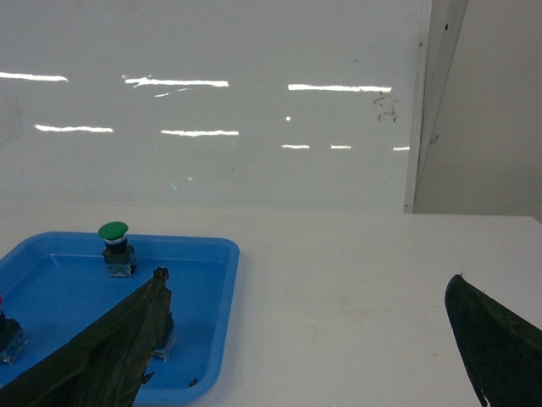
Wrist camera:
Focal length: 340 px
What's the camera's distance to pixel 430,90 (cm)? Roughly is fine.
65 centimeters
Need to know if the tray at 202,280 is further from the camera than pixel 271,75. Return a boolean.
False
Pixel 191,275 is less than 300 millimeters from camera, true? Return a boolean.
False
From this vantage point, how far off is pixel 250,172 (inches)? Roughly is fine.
27 inches
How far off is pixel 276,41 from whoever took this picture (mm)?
639 millimeters
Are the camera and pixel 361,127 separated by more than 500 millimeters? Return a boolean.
True
